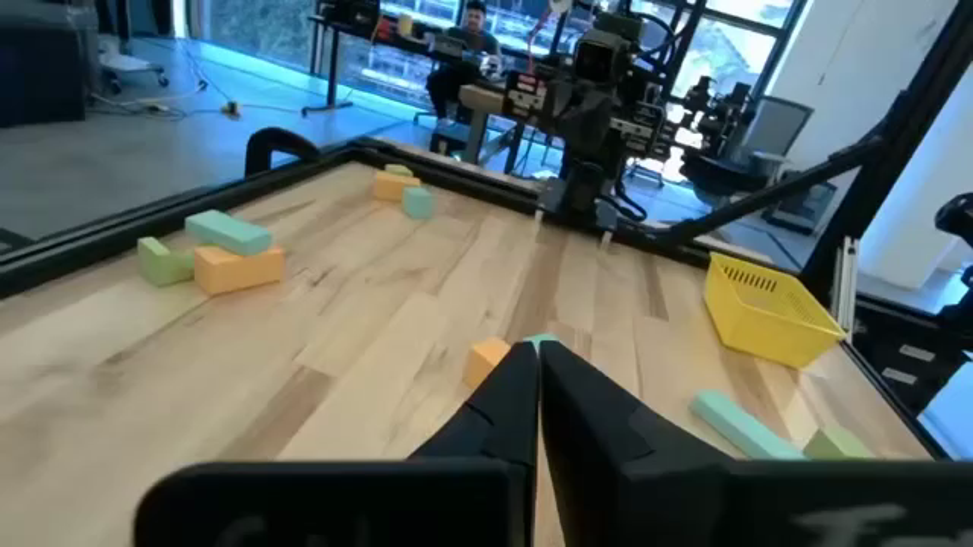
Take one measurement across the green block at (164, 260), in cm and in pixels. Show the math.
True span ≈ 3.1 cm
Edges: (164, 246), (164, 284)
Span in the image = 284 − 246 = 38 px
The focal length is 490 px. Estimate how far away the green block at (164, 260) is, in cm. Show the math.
Distance = focal length × true span / span in the image = 490 × 3.1 / 38 = 40.0 cm
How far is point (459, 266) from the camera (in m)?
0.542
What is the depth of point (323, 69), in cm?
461.6
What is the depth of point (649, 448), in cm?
6.1
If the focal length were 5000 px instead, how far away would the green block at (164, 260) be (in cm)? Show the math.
Distance = focal length × true span / span in the image = 5000 × 3.1 / 38 = 407.9 cm
